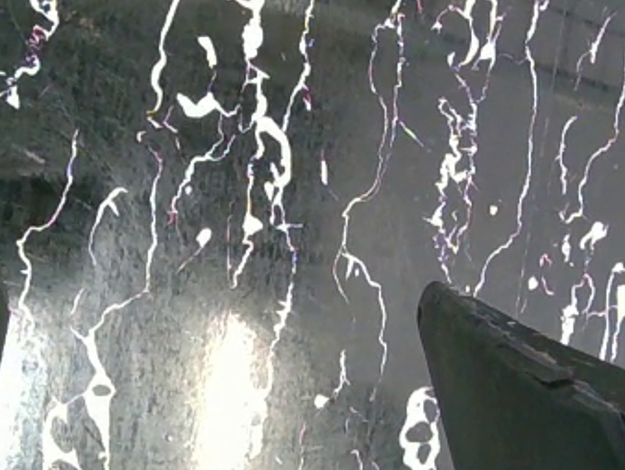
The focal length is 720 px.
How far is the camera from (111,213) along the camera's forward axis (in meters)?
0.244

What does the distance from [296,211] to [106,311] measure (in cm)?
8.6

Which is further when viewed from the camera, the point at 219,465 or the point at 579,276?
the point at 579,276

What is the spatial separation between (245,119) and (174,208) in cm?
4.4

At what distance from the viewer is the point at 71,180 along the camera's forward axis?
0.234m

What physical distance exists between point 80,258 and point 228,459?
0.334ft

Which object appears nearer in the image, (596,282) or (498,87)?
(498,87)

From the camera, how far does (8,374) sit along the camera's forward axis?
22.8cm

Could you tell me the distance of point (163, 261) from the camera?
25.7 centimetres

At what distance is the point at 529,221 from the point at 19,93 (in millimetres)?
255

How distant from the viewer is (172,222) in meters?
0.258

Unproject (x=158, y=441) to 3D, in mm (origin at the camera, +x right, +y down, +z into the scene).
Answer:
(-57, 76, 263)

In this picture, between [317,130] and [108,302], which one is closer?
[108,302]

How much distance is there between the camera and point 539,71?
1.204 ft

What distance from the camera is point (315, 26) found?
286mm

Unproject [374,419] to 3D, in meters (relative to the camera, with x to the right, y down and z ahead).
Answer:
(0.026, 0.081, 0.325)

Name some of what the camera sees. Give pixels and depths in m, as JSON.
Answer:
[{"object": "table", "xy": [91, 37], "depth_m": 0.233}]

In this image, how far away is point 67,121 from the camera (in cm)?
23.1
